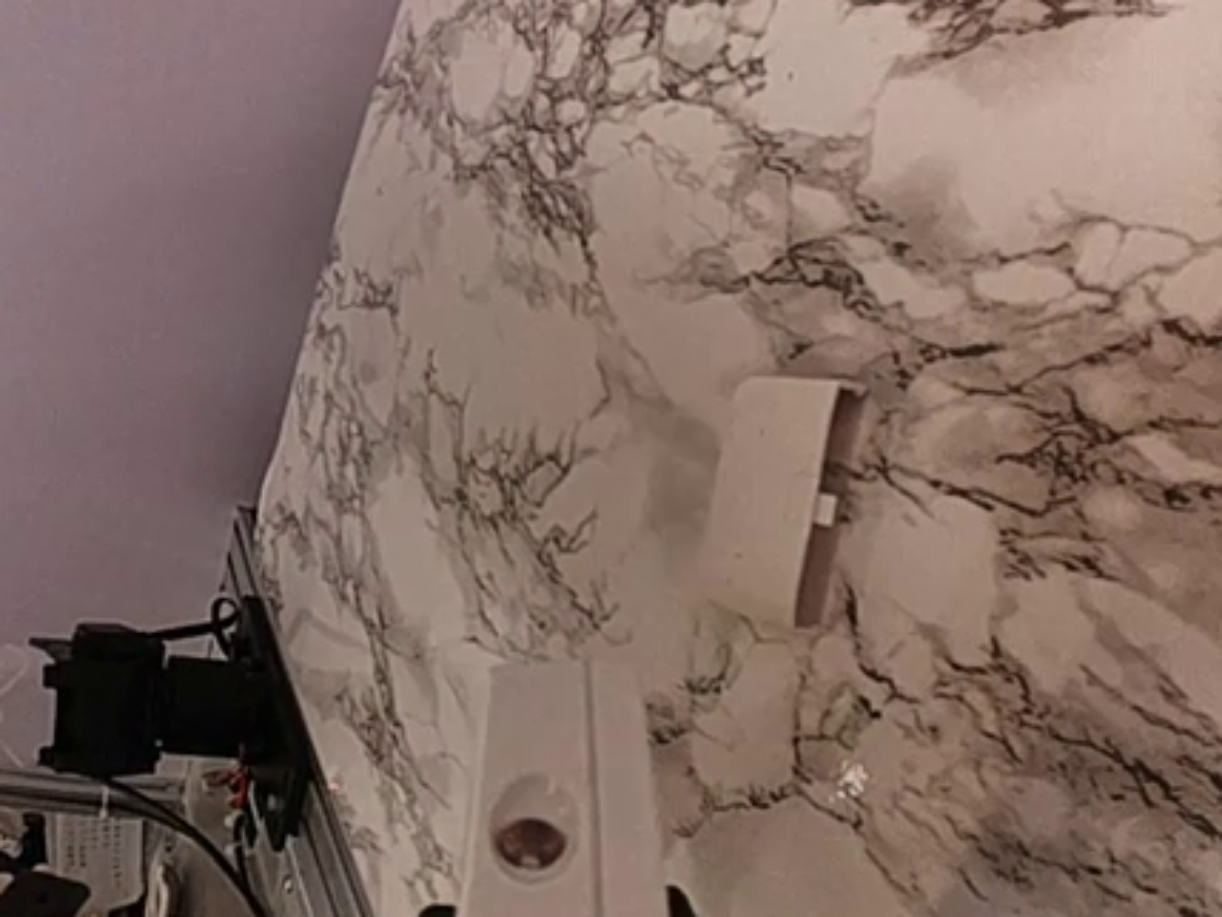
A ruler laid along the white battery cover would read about 0.054m.
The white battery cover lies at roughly 0.208m from the camera.
